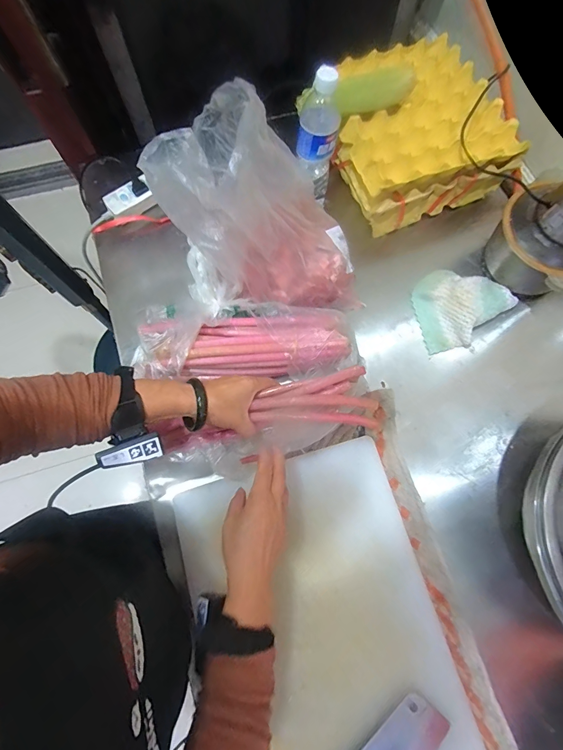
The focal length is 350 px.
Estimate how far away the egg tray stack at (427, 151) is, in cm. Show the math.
Edge pixels: (334, 161), (502, 100)
True span ≈ 33.3 cm
Apparent span = √((502 - 334)² + (161 - 100)²) = 179 px
Depth = focal length · true span / apparent span = 350 · 33.3 / 179 = 65.1 cm
